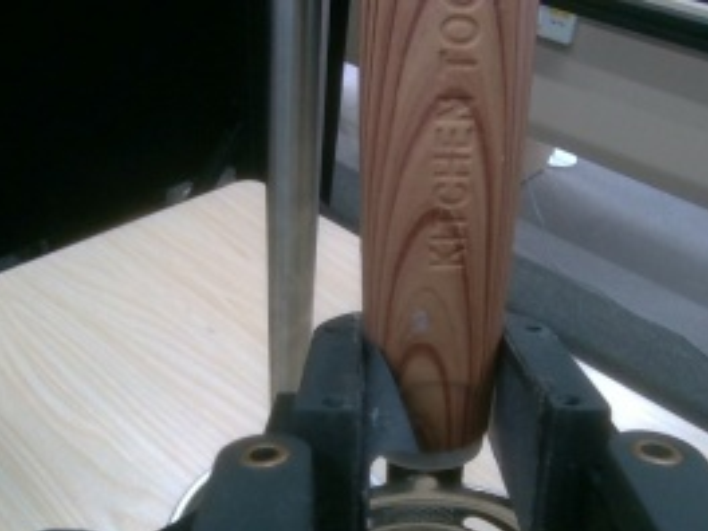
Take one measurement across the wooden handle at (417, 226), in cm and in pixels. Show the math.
Real size ≈ 2.3 cm
Edge pixels: (363, 226), (513, 226)
Size in pixels = 513 - 363 = 150 px
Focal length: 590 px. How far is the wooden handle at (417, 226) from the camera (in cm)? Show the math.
Distance from the camera = focal length · real size / size in pixels = 590 · 2.3 / 150 = 9.0 cm
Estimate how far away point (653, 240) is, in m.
1.993
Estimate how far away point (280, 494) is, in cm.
6.3
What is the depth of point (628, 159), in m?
1.512
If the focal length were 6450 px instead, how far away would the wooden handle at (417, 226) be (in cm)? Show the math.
Distance from the camera = focal length · real size / size in pixels = 6450 · 2.3 / 150 = 98.9 cm
